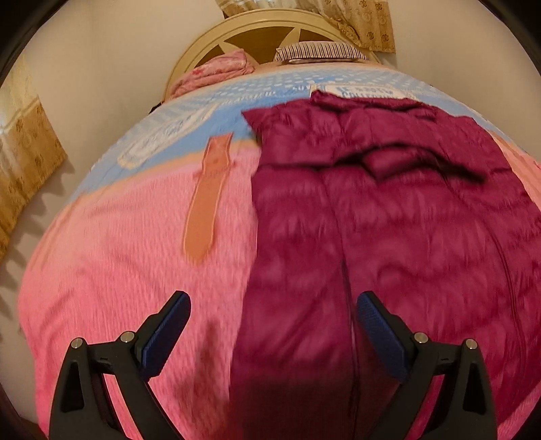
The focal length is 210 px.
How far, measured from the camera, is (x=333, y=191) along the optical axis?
0.613 feet

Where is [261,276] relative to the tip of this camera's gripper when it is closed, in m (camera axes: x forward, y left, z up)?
(0.012, 0.007, 0.004)

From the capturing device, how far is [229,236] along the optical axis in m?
0.193

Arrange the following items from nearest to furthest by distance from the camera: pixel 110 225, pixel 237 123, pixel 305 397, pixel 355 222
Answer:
pixel 305 397, pixel 355 222, pixel 110 225, pixel 237 123

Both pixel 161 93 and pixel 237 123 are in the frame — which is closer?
pixel 237 123

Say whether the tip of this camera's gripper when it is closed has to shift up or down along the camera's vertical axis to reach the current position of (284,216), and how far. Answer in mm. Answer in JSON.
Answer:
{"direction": "up", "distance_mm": 48}

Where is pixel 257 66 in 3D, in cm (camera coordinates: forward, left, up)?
(124.9, 11.9, 131.3)

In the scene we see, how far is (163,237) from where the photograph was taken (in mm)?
211

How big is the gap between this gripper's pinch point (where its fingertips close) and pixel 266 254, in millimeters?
31

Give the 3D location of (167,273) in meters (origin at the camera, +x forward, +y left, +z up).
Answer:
(0.179, 0.101, -0.039)

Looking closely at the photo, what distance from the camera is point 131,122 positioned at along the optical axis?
1.604m

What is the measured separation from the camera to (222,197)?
9.19 inches

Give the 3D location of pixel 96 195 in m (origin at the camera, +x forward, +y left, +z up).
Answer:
(0.354, 0.416, 0.090)

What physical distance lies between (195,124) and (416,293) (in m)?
0.550

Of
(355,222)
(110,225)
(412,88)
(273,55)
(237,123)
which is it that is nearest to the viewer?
(355,222)

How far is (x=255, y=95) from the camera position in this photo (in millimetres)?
539

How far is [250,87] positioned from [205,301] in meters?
0.797

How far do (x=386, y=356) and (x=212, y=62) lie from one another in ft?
5.411

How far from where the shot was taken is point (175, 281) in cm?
17.1

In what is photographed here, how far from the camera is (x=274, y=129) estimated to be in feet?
0.811

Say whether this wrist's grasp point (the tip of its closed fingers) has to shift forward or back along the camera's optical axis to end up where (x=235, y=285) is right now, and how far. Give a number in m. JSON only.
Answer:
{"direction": "forward", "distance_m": 0.029}

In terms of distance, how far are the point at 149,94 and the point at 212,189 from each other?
2068 mm

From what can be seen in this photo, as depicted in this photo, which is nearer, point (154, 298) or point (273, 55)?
point (154, 298)

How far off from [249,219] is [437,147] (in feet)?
0.754

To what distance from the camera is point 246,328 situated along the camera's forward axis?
0.399ft

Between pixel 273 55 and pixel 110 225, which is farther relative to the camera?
pixel 273 55

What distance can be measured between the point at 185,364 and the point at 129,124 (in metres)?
2.398
